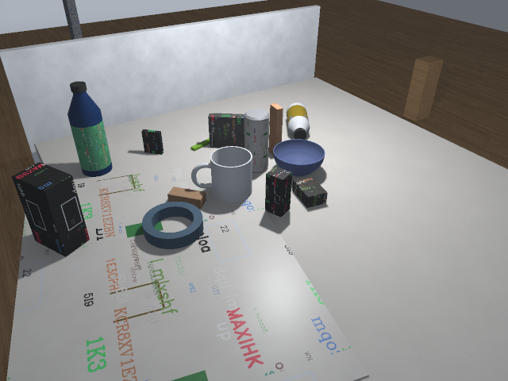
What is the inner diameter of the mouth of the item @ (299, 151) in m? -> 0.11
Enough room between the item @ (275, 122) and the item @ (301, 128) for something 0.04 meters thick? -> Yep.
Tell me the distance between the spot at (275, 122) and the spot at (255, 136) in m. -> 0.09
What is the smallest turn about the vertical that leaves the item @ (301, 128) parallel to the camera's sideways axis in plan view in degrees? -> 89
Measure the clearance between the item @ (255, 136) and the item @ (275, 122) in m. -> 0.04
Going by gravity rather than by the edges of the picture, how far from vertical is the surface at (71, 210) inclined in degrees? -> 0
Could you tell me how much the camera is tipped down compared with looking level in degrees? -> 35
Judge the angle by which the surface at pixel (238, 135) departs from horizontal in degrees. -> 90
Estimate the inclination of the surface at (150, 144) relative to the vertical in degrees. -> 0
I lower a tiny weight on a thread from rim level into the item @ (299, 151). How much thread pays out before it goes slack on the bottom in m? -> 0.05
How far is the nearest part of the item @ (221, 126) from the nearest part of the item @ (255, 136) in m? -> 0.06
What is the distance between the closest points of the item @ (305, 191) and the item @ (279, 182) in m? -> 0.03
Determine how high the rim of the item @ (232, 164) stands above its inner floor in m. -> 0.08
